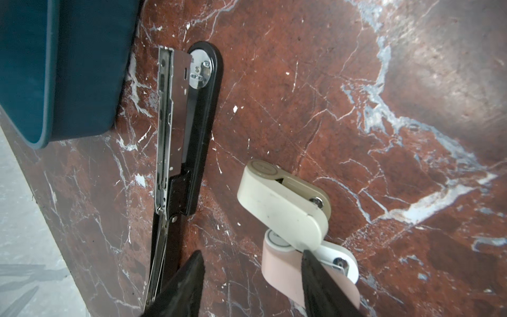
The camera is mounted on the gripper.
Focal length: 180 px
**Sorting the cream small stapler @ (280,203) and the pink small stapler @ (282,271) by pixel row counted from the top, smallest first, which ends up first in the list: the pink small stapler @ (282,271) or the cream small stapler @ (280,203)?**
the cream small stapler

**If you crop this photo a little at a time from the top edge, which of the pink small stapler @ (282,271) or the cream small stapler @ (280,203) gets cut off first?**
the cream small stapler

